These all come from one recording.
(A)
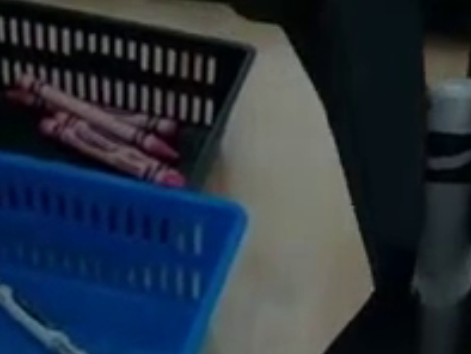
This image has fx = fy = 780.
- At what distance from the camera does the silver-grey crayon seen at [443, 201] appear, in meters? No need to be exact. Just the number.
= 0.10
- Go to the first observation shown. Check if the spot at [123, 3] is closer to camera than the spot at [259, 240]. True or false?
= False.
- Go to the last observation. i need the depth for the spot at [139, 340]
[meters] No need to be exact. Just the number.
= 0.32
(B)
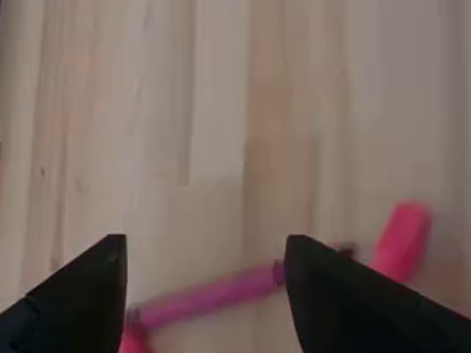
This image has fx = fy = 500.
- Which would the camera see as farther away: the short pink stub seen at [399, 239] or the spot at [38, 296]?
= short pink stub seen at [399, 239]
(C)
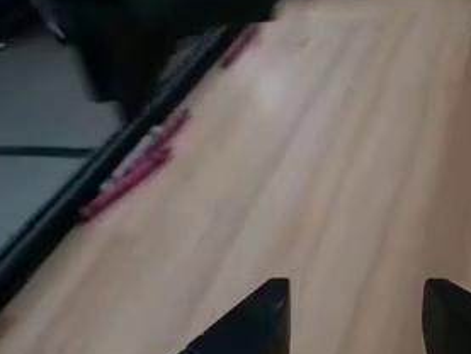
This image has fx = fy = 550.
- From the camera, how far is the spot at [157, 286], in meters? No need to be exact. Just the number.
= 0.33
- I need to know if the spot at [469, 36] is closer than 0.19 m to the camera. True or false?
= False.
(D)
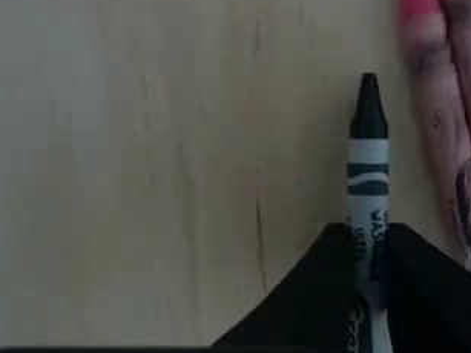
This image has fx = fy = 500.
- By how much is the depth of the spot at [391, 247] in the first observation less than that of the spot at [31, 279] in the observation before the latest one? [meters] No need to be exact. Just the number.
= 0.28
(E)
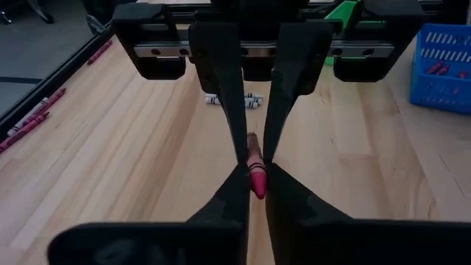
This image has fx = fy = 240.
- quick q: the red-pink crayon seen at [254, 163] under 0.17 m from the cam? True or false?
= True.
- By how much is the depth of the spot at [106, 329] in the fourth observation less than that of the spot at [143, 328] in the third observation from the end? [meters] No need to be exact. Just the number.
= 0.19
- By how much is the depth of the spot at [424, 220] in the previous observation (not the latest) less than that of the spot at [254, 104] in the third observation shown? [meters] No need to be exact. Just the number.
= 0.38
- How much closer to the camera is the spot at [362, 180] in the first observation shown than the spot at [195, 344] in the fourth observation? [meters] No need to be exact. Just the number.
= 0.02
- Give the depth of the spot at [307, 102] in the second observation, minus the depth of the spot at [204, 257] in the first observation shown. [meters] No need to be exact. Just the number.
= -0.15
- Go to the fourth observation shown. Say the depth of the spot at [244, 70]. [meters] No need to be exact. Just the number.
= 0.10
